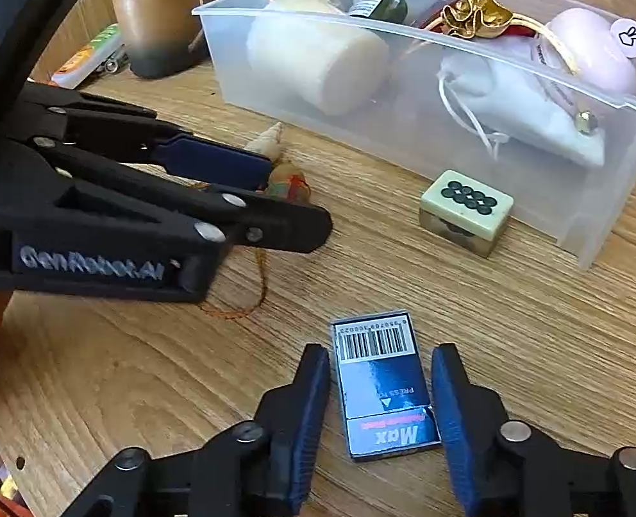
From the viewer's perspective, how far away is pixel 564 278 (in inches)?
5.34

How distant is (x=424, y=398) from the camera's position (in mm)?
109

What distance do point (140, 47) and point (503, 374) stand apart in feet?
1.182

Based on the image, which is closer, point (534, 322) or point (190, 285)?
point (190, 285)

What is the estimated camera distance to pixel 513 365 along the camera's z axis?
118mm

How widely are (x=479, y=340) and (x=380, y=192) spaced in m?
0.085

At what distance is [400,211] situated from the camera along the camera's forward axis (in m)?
0.170

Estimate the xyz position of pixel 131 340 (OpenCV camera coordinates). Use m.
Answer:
(-0.076, 0.032, 0.145)

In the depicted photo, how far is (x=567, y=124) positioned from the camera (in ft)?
0.351

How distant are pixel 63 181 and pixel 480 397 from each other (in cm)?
10.8

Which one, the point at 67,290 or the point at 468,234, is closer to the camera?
the point at 67,290

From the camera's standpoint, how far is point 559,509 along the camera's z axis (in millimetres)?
48

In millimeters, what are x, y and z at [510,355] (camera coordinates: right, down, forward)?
(65, 33, 120)

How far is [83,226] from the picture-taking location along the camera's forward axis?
0.068 meters

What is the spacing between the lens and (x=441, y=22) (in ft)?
0.541

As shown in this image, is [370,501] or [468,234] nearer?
[370,501]

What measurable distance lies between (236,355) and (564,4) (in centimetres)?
27.3
